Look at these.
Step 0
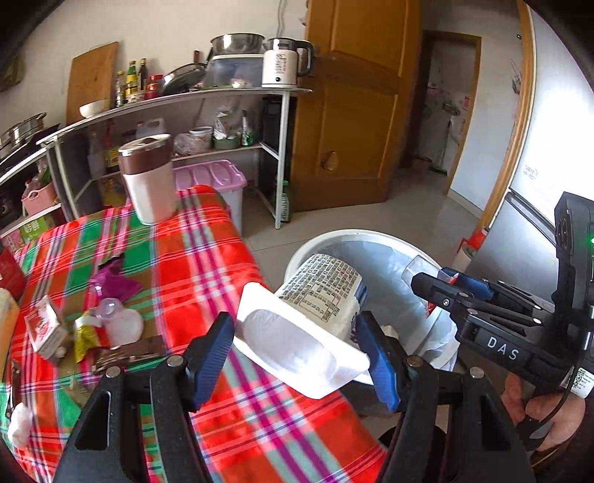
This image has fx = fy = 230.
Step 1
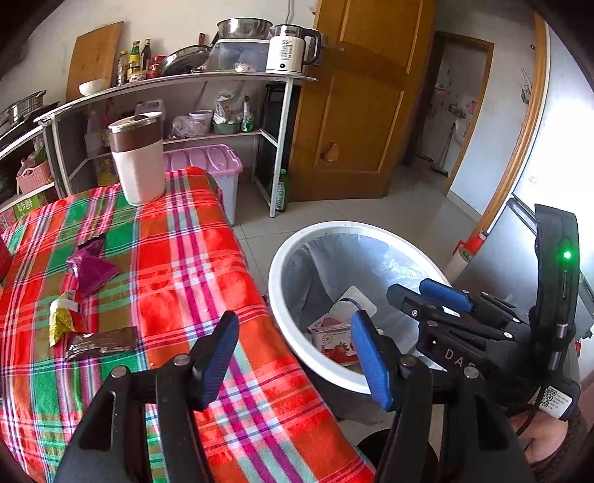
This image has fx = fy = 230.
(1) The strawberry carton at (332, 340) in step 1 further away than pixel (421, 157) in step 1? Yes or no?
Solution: no
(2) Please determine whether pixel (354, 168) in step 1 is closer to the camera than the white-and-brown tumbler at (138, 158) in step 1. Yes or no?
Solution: no
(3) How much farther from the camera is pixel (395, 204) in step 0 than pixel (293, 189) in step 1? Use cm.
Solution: 38 centimetres
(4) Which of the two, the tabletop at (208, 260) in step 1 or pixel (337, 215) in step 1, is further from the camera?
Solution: pixel (337, 215) in step 1
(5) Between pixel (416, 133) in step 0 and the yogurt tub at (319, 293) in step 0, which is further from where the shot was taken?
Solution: pixel (416, 133) in step 0
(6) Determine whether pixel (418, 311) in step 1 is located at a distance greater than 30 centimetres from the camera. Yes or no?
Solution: no
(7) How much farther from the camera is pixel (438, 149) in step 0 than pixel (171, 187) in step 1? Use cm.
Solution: 232 centimetres
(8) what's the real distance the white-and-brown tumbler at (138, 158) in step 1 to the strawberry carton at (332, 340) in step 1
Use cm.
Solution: 36 centimetres
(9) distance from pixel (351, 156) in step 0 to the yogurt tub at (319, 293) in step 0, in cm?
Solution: 133 centimetres
